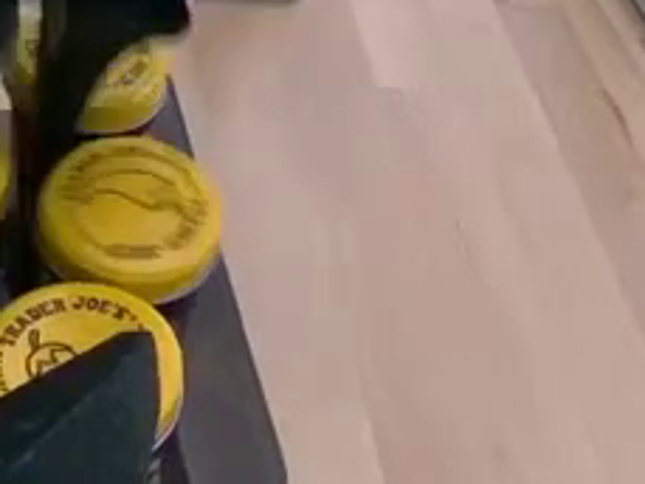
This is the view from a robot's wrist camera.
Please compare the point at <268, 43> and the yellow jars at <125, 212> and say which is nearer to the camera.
The nearer one is the yellow jars at <125, 212>.

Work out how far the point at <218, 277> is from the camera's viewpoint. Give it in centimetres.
Maybe 28.5 cm.

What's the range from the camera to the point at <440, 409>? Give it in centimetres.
Estimated at 36.7 cm.

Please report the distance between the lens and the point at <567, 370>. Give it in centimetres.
The point at <567, 370> sits about 39.4 cm away.

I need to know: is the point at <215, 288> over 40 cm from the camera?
Nope.

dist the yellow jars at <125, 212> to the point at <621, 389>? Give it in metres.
About 0.246 m, straight-line.

